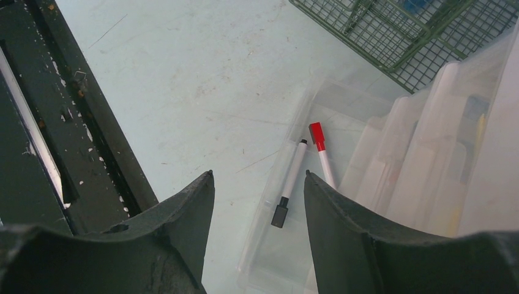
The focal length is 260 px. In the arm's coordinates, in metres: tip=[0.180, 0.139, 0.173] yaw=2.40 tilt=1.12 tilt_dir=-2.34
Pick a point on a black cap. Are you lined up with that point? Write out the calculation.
Black cap: pixel (280, 214)
Going straight down, the gripper lands at: (253, 192)
Error right in the picture ≈ 0.029 m
Error up in the picture ≈ -0.025 m
Picture right, in the arm's axes = (cos(yaw), sin(yaw)) = (cos(2.40), sin(2.40)) = (-0.737, 0.675)
Picture up, in the arm's axes = (-sin(yaw), cos(yaw)) = (-0.675, -0.737)
Move = error right × picture right + error up × picture up = 0.029 × (-0.737, 0.675) + (-0.025) × (-0.675, -0.737) = (-0.004, 0.038) m
Goal = tip + move = (0.180, 0.139) + (-0.004, 0.038) = (0.176, 0.177) m
Length of the move = √((-0.004)² + 0.038²) = 0.038 m
Lined up (within 0.02 m)? 0.038 ≥ 0.02, so no
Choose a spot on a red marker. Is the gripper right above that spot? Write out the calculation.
Red marker: pixel (316, 130)
Going straight down, the gripper lands at: (253, 192)
Error right in the picture ≈ 0.072 m
Error up in the picture ≈ 0.070 m
Picture right, in the arm's axes = (cos(yaw), sin(yaw)) = (cos(2.40), sin(2.40)) = (-0.737, 0.675)
Picture up, in the arm's axes = (-sin(yaw), cos(yaw)) = (-0.675, -0.737)
Move = error right × picture right + error up × picture up = 0.072 × (-0.737, 0.675) + 0.070 × (-0.675, -0.737) = (-0.100, -0.003) m
Goal = tip + move = (0.180, 0.139) + (-0.100, -0.003) = (0.080, 0.136) m
Length of the move = √((-0.100)² + (-0.003)²) = 0.100 m
Lined up (within 0.02 m)? 0.100 ≥ 0.02, so no
